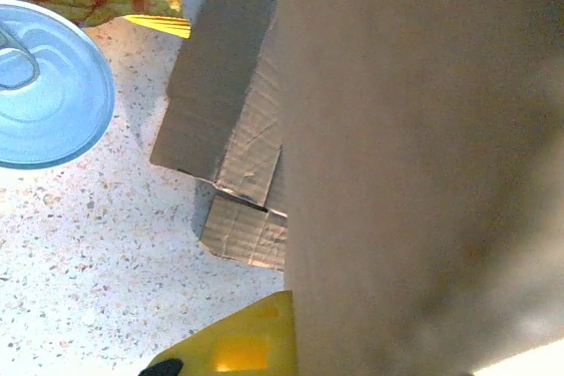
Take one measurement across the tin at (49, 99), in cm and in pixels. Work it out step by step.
True size: about 7.1 cm
Endpoints: (49, 11), (49, 166)
Size in pixels = 166 - 11 = 155 px
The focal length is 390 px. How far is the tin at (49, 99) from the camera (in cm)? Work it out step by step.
Distance = focal length * true size / size in pixels = 390 * 7.1 / 155 = 17.9 cm
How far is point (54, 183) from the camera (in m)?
0.231
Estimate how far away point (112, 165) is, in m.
0.253
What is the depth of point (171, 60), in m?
0.279
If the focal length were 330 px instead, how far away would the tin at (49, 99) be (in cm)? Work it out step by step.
Distance = focal length * true size / size in pixels = 330 * 7.1 / 155 = 15.1 cm
